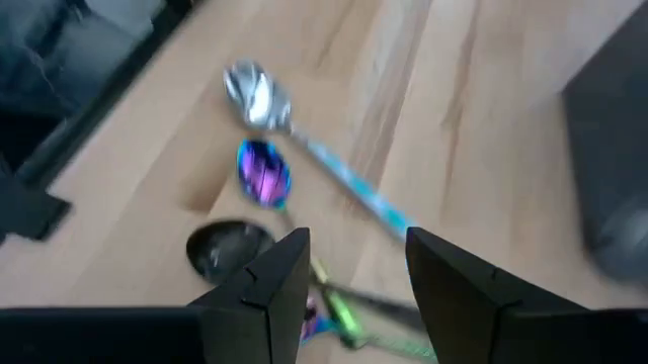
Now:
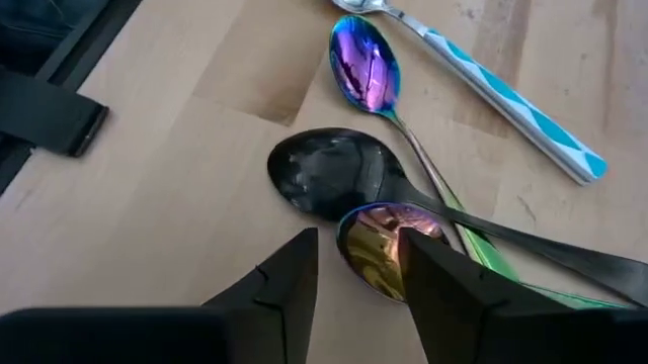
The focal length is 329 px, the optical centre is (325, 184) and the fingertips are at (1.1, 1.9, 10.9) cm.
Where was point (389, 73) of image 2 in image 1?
[277, 180]
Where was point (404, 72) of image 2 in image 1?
[294, 175]
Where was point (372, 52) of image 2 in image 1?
[265, 164]
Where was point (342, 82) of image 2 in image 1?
[244, 186]
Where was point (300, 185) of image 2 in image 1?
[211, 262]
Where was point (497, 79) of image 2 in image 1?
[360, 181]
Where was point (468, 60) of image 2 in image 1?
[340, 167]
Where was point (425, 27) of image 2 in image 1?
[313, 141]
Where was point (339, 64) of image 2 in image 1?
[242, 173]
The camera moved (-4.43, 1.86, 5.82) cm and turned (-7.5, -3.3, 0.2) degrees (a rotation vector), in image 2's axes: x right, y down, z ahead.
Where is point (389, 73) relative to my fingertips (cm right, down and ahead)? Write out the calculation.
Same point in image 1: (277, 180)
Lens distortion: small
Without the rotation = (277, 180) rotated by (7.5, 3.3, -0.2) degrees = (296, 137)
Shift in x = 296 - 389 = -93 px
Pixels from centre = 296 - 325 = -29 px
Depth = (focal length * move right - pixels from centre * move ahead) / shift = (329 * (-4.43) - (-29) * 5.82) / (-93) = (-1457.47 - (-168.78)) / (-93) = -1288.69 / (-93) = 13.9 cm
Right of the camera = (x - centre x) * depth / focal length = (389 - 325) * 13.9 / 329 = 2.7 cm
Down from the camera = (y - centre y) * depth / focal length = (73 - 184) * 13.9 / 329 = -4.7 cm
Offset = (right, down, depth) - fingertips = (2.7, -4.7, 13.9) - (1.1, 1.9, 10.9) = (1.6, -6.6, 3.0) cm
Between the fingers? no
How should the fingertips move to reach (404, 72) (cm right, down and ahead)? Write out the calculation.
Same point in image 1: (294, 175)
Lens distortion: small
Without the rotation = (294, 175) rotated by (7.5, 3.3, -0.2) degrees = (313, 132)
Shift in x = 313 - 404 = -91 px
Pixels from centre = 313 - 325 = -12 px
Depth = (focal length * move right - pixels from centre * move ahead) / shift = (329 * (-4.43) - (-12) * 5.82) / (-91) = (-1457.47 - (-69.84)) / (-91) = -1387.63 / (-91) = 15.2 cm
Right of the camera = (x - centre x) * depth / focal length = (404 - 325) * 15.2 / 329 = 3.6 cm
Down from the camera = (y - centre y) * depth / focal length = (72 - 184) * 15.2 / 329 = -5.2 cm
Offset = (right, down, depth) - fingertips = (3.6, -5.2, 15.2) - (1.1, 1.9, 10.9) = (2.5, -7.1, 4.3) cm
Between the fingers? no
